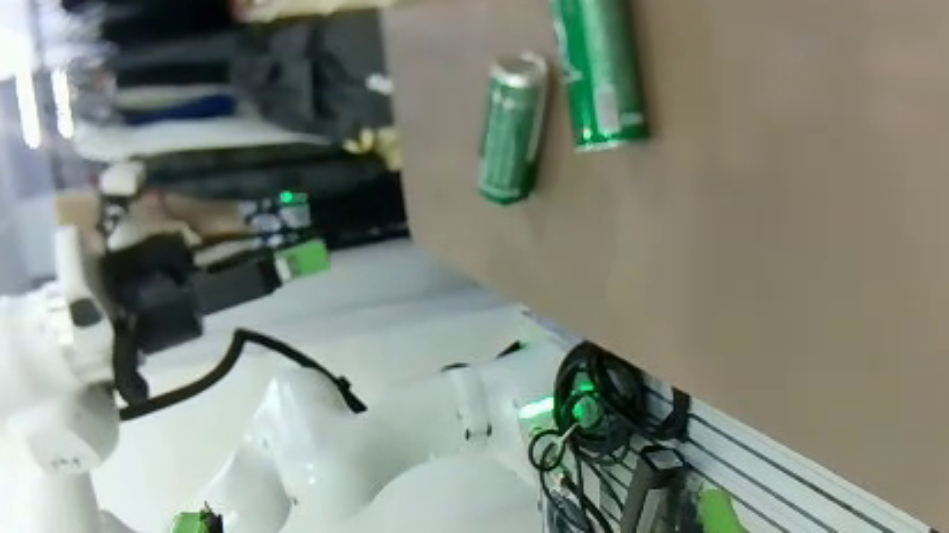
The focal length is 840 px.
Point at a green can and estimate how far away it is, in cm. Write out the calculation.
Location: (593, 35)
Edge pixels: (561, 56), (636, 45)
Size in the image = sqrt((636 - 561)^2 + (56 - 45)^2) = 76 px
Physical size ≈ 5.1 cm
Depth = focal length * physical size / size in the image = 840 * 5.1 / 76 = 56.4 cm
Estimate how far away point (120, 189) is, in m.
0.637
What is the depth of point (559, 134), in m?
0.684
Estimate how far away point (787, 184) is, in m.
0.431
